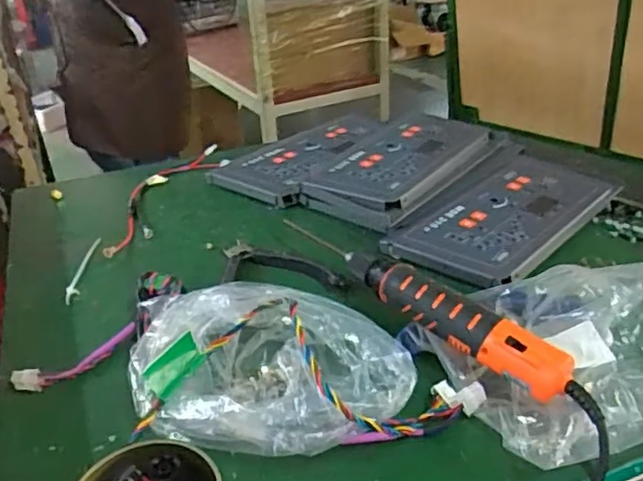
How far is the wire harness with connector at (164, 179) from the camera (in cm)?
82.3
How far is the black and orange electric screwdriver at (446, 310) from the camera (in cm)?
55.1
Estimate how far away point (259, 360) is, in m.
0.455
